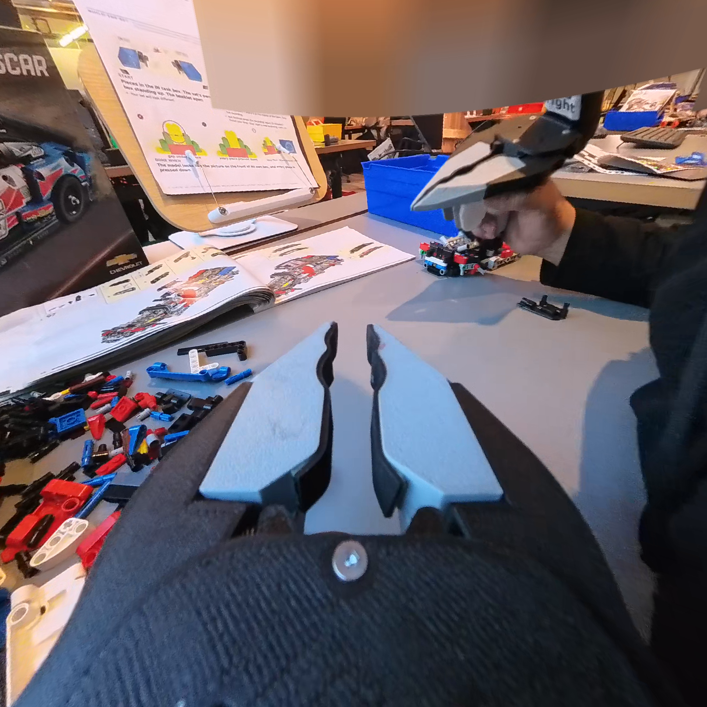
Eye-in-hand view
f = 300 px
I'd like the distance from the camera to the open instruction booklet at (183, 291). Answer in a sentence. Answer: Along the camera's viewing axis, the open instruction booklet at (183, 291) is 36.2 centimeters out.
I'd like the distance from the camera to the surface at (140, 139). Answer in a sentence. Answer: Along the camera's viewing axis, the surface at (140, 139) is 39.6 centimeters out.
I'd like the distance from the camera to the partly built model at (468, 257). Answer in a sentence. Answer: Along the camera's viewing axis, the partly built model at (468, 257) is 40.0 centimeters out.
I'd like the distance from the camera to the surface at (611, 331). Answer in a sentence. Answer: Along the camera's viewing axis, the surface at (611, 331) is 30.6 centimeters out.
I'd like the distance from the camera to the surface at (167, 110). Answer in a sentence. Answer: Along the camera's viewing axis, the surface at (167, 110) is 42.0 centimeters out.
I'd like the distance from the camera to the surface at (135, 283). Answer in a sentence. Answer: Along the camera's viewing axis, the surface at (135, 283) is 39.2 centimeters out.
